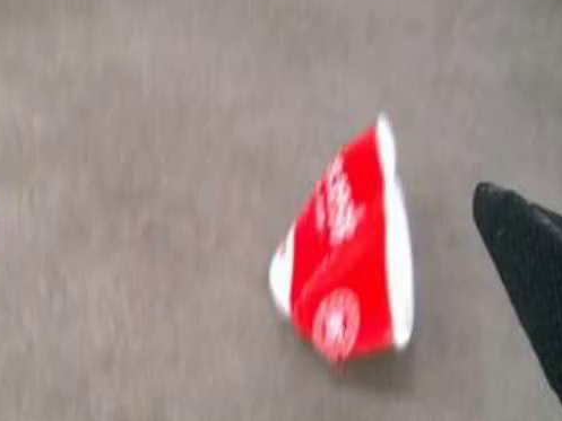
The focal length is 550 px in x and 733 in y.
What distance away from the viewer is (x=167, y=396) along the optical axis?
1.332 ft

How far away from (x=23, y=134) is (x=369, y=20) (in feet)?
1.499

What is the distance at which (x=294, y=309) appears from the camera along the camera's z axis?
44.0 cm

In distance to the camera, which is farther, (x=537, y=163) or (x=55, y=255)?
(x=537, y=163)

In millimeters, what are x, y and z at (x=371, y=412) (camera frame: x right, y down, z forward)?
(64, 112, 426)

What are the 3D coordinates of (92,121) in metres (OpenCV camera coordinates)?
(-0.205, -0.073, 0.570)

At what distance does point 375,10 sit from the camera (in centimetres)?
77.3

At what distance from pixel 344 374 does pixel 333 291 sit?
0.054m

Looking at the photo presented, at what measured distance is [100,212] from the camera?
49.9 cm

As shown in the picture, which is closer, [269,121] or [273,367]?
[273,367]

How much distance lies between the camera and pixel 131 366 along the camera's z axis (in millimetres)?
414

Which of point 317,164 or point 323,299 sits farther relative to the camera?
point 317,164

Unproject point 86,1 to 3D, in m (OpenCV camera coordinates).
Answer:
(-0.257, -0.208, 0.691)

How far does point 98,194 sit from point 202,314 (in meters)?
0.147

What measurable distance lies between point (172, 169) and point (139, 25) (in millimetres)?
210

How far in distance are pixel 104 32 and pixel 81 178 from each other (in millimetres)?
200

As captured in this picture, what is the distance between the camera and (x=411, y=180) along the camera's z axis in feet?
1.906

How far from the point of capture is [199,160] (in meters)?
0.558

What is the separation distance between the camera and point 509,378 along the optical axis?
0.462m

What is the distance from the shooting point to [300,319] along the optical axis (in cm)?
43.4

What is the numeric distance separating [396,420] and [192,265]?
0.614 feet
